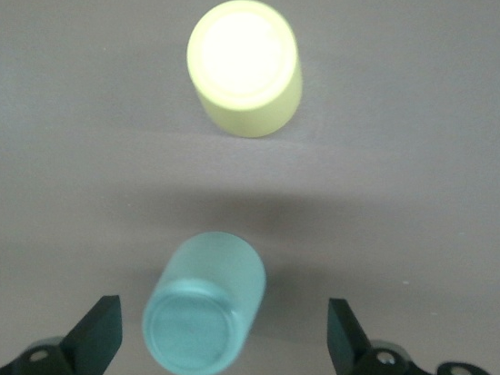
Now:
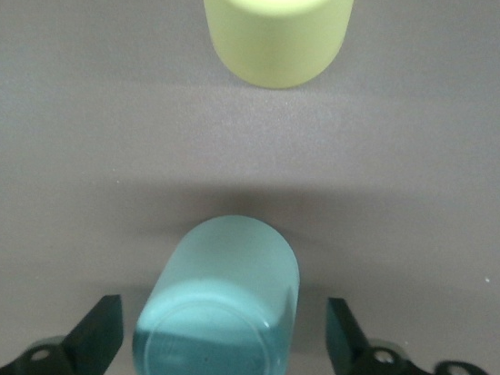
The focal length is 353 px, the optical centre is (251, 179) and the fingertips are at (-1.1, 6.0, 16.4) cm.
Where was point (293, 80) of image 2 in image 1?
[260, 133]
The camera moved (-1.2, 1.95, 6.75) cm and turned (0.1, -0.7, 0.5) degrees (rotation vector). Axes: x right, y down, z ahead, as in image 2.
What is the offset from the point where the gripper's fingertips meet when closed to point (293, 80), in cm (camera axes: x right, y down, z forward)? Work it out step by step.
Same point in image 1: (260, 133)
Lens distortion: small
Without the rotation = (260, 133) rotated by (-0.1, 0.7, -0.5) degrees = (264, 134)
Parallax in y = 134 - 80 = 54 px
Pixels from centre = 134 - 179 = -45 px
Depth = (focal length × move down - pixels from centre × move ahead) / parallax = (353 × 1.95 - (-45) × 6.75) / 54 = (688.35 - (-303.75)) / 54 = 992.1 / 54 = 18.4 cm
Right of the camera = (x - centre x) × depth / focal length = (293 - 251) × 18.4 / 353 = 2.2 cm
Down from the camera = (y - centre y) × depth / focal length = (80 - 179) × 18.4 / 353 = -5.2 cm
From the fingertips = (right, down, depth) - fingertips = (2.2, -5.2, 18.4) - (-1.1, 6.0, 16.4) = (3.3, -11.2, 2.0) cm
Between the fingers? no
